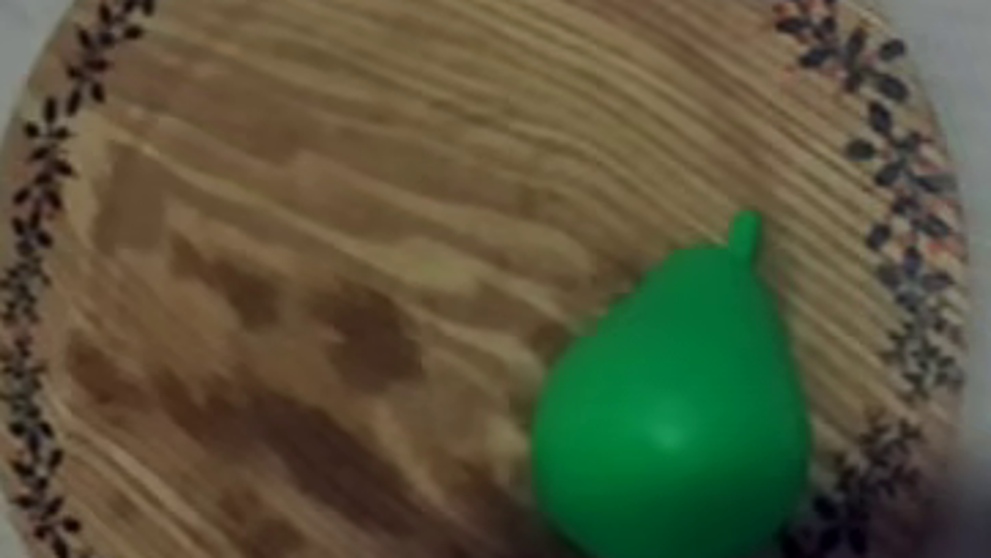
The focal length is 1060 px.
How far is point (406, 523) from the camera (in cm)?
31.8
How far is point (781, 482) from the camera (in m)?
0.236
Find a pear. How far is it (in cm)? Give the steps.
Location: (669, 428)
Opposite edges: (529, 442), (800, 373)
Size in the image = √((800 − 529)² + (442 − 373)²) = 280 px
Physical size ≈ 6.7 cm
Depth = focal length × physical size / size in the image = 1060 × 6.7 / 280 = 25.4 cm
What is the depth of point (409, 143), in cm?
32.1
